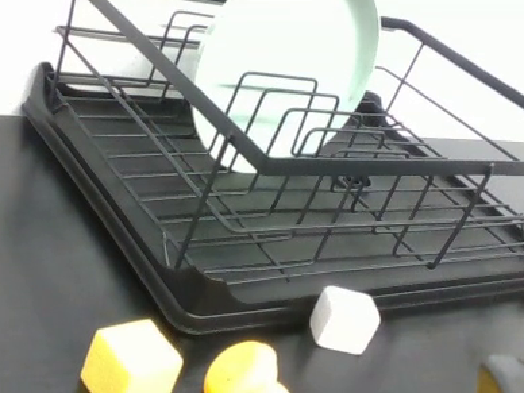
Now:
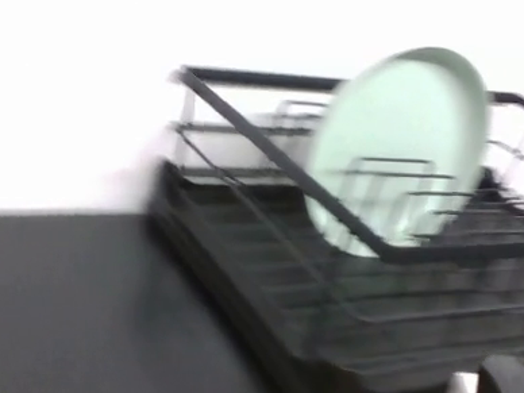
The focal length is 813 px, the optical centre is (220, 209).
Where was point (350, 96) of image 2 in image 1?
[241, 7]
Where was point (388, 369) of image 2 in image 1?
[258, 281]
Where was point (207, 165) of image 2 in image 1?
[89, 71]
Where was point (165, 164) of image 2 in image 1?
[45, 67]
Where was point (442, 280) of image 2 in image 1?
[320, 198]
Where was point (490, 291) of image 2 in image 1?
[366, 209]
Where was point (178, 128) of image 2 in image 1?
[62, 32]
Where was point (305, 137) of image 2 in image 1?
[194, 49]
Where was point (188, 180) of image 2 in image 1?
[68, 86]
